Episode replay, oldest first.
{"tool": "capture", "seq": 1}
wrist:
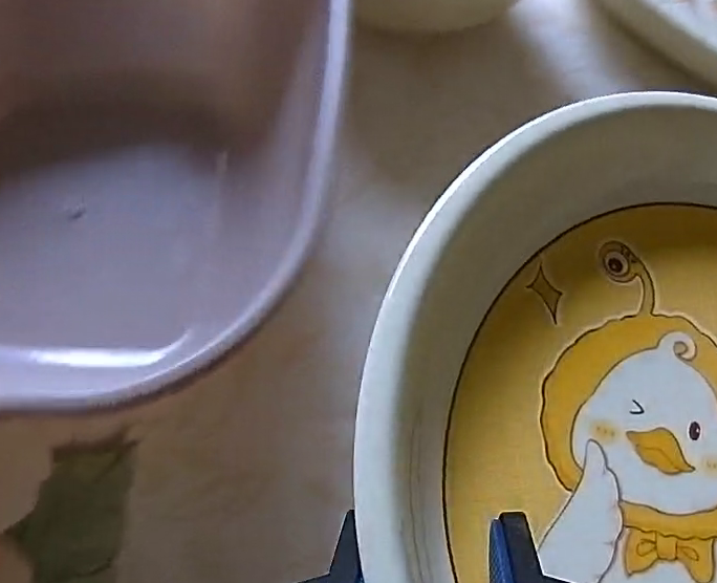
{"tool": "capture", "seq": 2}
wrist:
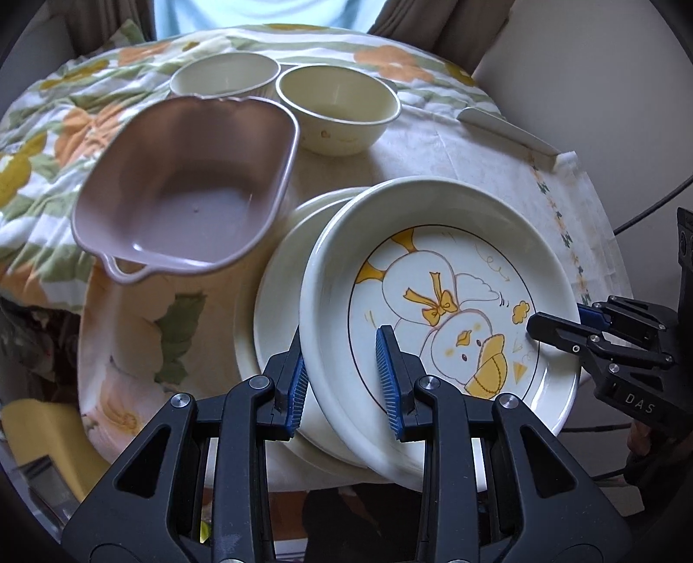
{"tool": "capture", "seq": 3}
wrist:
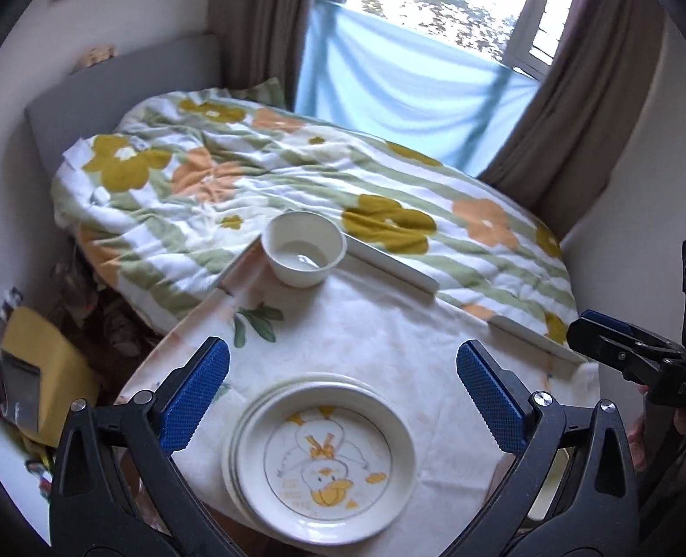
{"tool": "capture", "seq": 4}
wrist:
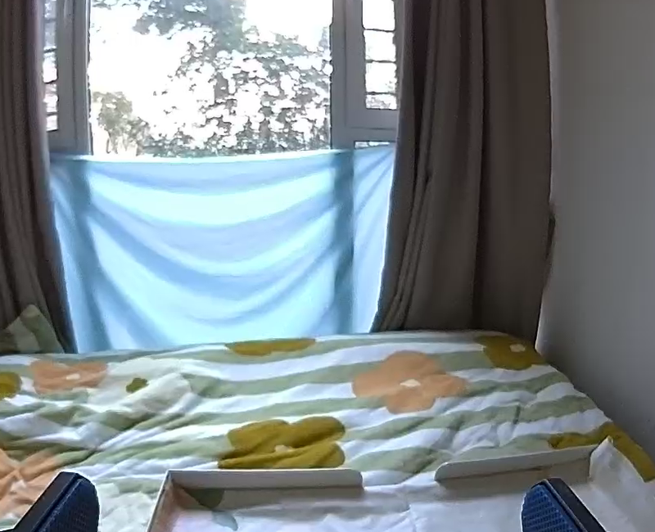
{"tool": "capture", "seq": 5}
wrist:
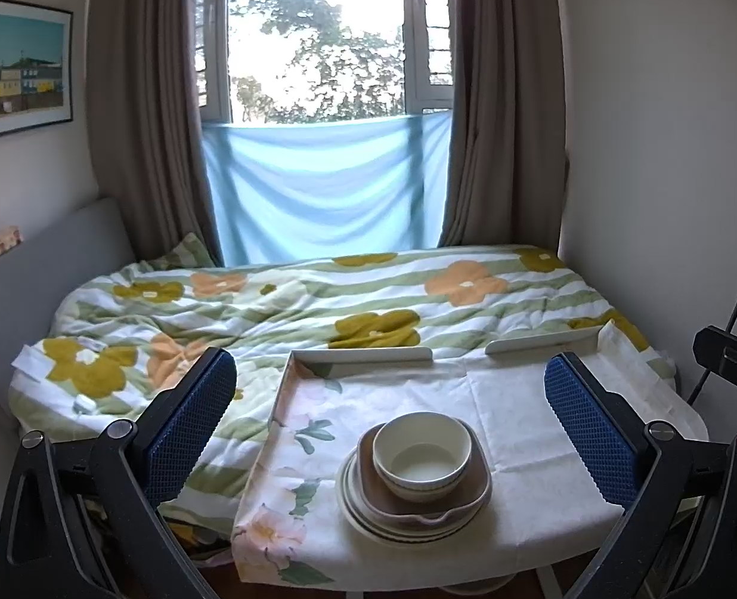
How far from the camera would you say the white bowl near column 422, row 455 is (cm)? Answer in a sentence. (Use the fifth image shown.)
The camera is separated from the white bowl near column 422, row 455 by 44.3 centimeters.
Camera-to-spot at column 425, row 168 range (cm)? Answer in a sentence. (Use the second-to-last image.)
The spot at column 425, row 168 appears at a camera distance of 154.9 centimeters.
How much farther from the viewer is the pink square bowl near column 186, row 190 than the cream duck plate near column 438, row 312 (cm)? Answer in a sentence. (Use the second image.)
The depth of the pink square bowl near column 186, row 190 exceeds that of the cream duck plate near column 438, row 312 by 4.6 centimeters.
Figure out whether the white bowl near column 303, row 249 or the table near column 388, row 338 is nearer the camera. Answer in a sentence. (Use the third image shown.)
In the comparison between the table near column 388, row 338 and the white bowl near column 303, row 249, the closer to the camera is the table.
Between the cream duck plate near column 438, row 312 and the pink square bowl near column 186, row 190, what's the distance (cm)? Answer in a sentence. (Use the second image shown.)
Going straight from the cream duck plate near column 438, row 312 to the pink square bowl near column 186, row 190 covers 20.7 centimeters.
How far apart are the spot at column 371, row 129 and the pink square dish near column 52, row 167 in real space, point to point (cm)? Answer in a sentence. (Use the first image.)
The distance from the spot at column 371, row 129 to the pink square dish near column 52, row 167 is 10.1 centimeters.
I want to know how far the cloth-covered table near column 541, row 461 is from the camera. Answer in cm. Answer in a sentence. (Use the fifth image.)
In camera coordinates, the cloth-covered table near column 541, row 461 has a depth of 45.5 centimeters.
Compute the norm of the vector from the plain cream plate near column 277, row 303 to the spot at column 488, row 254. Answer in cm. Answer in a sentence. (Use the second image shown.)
The actual distance between the plain cream plate near column 277, row 303 and the spot at column 488, row 254 is close to 13.9 centimeters.
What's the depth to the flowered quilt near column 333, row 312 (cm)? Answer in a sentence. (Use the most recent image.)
Along the camera's viewing axis, the flowered quilt near column 333, row 312 is 120.7 centimeters out.
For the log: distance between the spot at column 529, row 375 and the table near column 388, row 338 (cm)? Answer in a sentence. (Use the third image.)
The vector from the spot at column 529, row 375 to the table near column 388, row 338 has a length of 26.2 centimeters.
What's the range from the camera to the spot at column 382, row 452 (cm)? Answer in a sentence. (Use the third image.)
The z-distance from the camera to the spot at column 382, row 452 is 24.1 centimeters.
